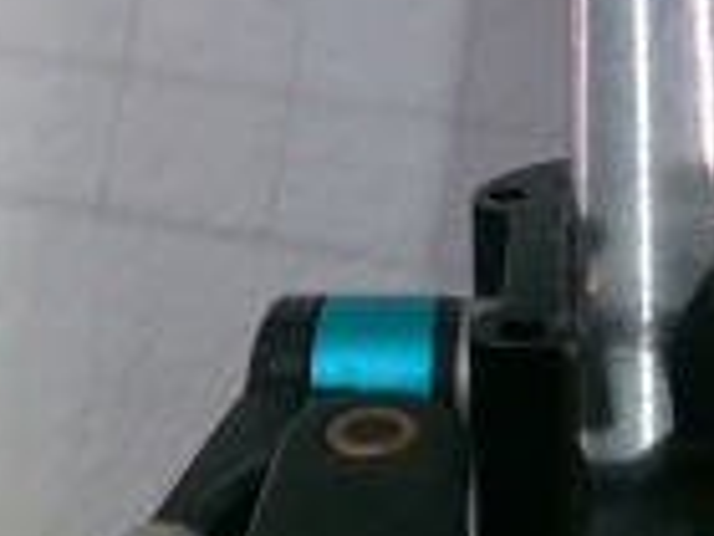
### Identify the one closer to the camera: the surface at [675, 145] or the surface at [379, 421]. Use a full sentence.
Looking at the surface at [675, 145] and the surface at [379, 421], the camera sits closer to the surface at [379, 421].

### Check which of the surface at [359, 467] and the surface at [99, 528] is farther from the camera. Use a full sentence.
Of the two, the surface at [359, 467] and the surface at [99, 528], the farther is the surface at [99, 528].

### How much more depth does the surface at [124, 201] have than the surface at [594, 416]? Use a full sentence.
Depth-wise, the surface at [124, 201] exceeds the surface at [594, 416] by 7.6 cm.

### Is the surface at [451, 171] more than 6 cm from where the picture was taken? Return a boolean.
true

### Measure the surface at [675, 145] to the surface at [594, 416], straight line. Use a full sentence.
The distance from the surface at [675, 145] to the surface at [594, 416] is 2.4 cm.

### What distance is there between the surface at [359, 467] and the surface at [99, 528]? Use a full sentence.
Between the surface at [359, 467] and the surface at [99, 528], the distance is 10.8 cm.

